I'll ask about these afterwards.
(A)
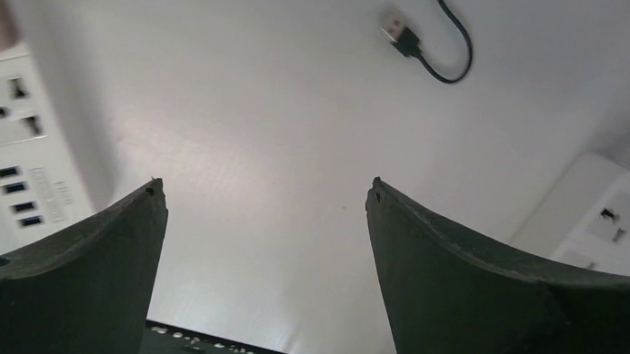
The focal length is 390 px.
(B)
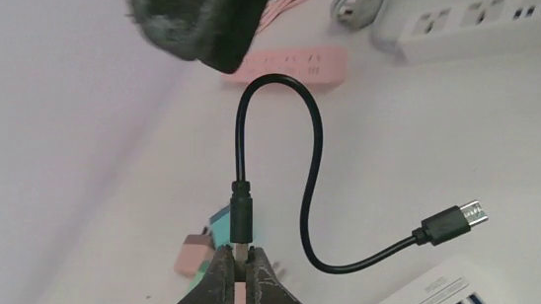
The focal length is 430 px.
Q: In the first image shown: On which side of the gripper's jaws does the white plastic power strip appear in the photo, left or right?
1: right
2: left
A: 2
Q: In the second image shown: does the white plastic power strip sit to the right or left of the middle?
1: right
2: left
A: 1
